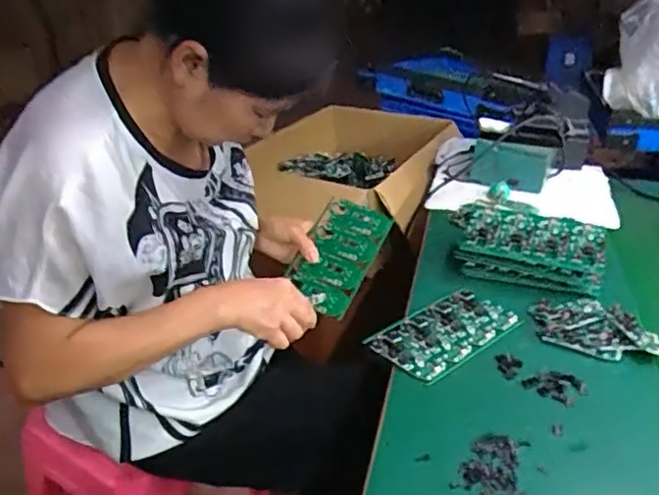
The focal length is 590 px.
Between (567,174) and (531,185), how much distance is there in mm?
75

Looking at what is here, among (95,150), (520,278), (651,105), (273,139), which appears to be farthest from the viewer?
(273,139)

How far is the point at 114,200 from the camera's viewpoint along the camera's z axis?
60.8cm

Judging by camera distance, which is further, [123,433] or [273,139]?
[273,139]

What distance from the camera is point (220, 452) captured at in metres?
0.821

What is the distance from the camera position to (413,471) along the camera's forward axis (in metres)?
0.571

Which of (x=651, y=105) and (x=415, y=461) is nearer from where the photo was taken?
(x=415, y=461)

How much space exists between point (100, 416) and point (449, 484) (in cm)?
46.1

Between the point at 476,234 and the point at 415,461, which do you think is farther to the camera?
the point at 476,234

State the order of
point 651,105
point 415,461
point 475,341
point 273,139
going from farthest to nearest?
point 273,139
point 651,105
point 475,341
point 415,461

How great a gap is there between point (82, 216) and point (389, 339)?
0.385 meters

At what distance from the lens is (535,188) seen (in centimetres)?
118.8

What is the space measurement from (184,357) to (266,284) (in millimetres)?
159

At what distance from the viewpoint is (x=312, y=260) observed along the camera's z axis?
2.981 feet

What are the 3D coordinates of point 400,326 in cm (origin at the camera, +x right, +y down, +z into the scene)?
(9.2, 10.2, 76.8)

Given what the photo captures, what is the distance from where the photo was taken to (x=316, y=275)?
2.886 ft

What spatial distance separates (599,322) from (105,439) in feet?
2.164

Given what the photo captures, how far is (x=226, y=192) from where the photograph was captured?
2.758ft

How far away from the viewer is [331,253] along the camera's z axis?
90.1 centimetres

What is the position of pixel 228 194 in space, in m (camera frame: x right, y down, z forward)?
(-0.143, -0.075, 0.843)

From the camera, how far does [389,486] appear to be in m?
0.562

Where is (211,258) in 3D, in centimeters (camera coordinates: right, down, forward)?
(-14.9, 1.4, 74.8)

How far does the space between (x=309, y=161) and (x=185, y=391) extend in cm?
85.2
